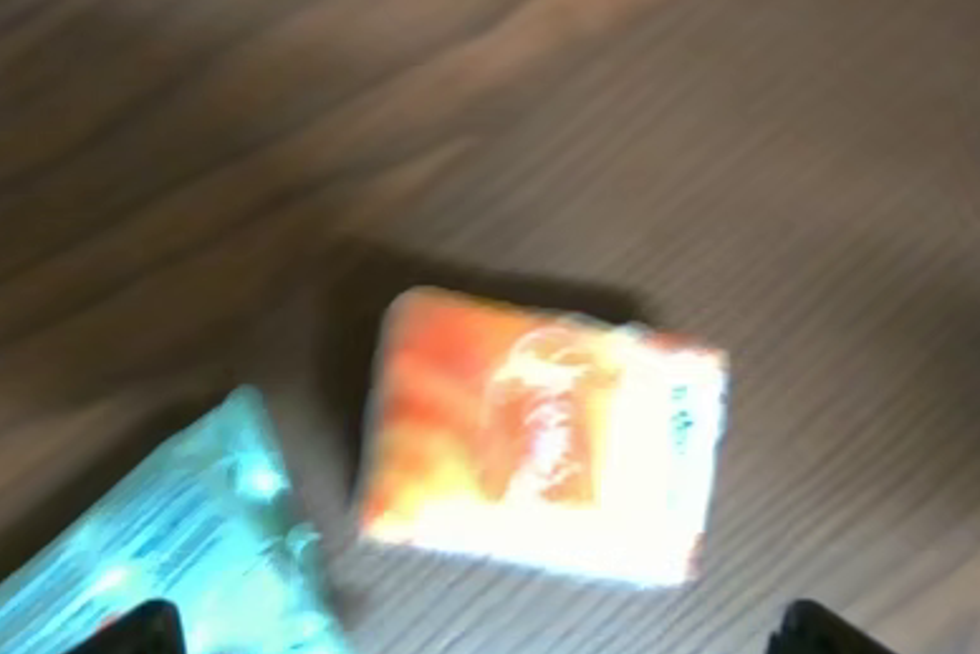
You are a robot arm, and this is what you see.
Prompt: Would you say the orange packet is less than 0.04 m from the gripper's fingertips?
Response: no

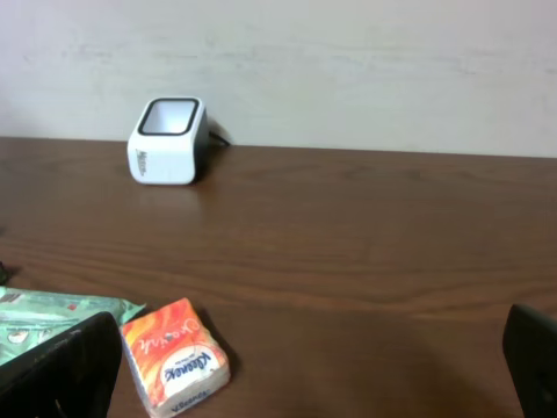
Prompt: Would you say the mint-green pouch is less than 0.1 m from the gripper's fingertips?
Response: no

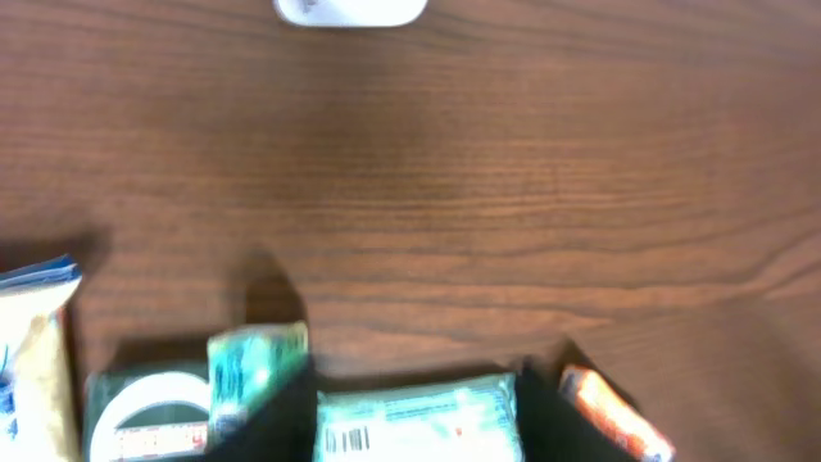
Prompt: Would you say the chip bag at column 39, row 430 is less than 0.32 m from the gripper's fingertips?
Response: yes

